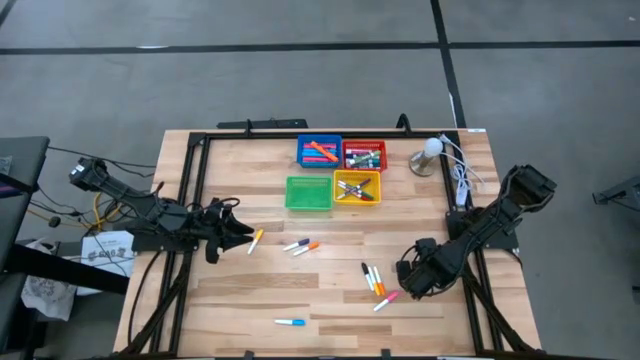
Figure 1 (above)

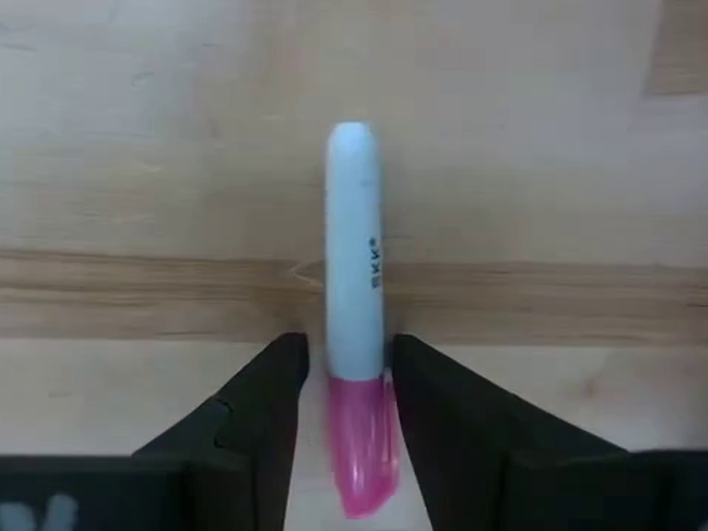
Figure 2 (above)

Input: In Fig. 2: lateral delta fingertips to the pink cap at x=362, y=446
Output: 0.4 cm right
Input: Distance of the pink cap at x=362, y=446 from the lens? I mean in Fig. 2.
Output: 10.5 cm
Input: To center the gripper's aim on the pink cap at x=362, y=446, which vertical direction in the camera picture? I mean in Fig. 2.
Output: down
